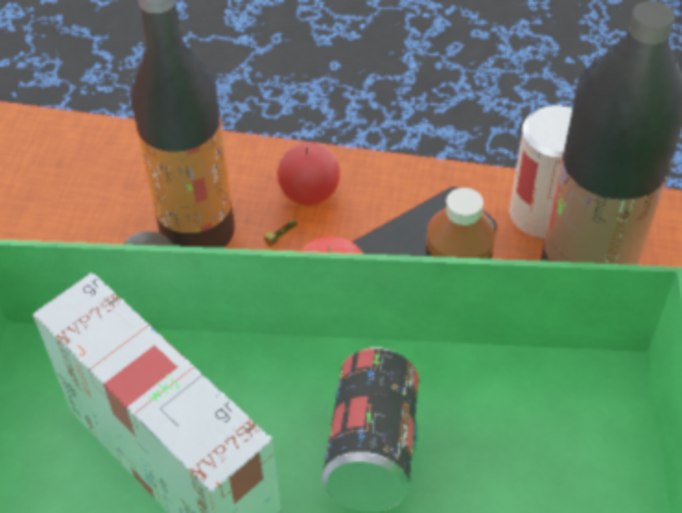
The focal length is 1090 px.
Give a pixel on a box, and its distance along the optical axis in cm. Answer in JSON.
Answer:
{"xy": [164, 423], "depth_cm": 78.1}

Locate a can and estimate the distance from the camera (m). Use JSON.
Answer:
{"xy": [373, 430], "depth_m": 0.826}

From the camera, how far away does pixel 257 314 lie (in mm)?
984

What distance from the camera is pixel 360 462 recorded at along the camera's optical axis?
80.9cm

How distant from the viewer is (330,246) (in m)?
0.98

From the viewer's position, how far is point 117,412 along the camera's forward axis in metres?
0.82

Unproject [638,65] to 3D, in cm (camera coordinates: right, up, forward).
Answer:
(22.2, 14.3, 82.3)

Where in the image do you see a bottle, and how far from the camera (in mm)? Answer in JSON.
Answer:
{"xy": [179, 128], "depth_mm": 929}

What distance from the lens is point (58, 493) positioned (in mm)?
909

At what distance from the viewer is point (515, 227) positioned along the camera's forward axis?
108.8cm

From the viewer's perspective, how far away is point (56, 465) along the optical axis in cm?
92.5

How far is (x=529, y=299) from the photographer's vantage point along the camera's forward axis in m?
0.94

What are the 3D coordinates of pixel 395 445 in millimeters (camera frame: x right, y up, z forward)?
(41, -142, 824)
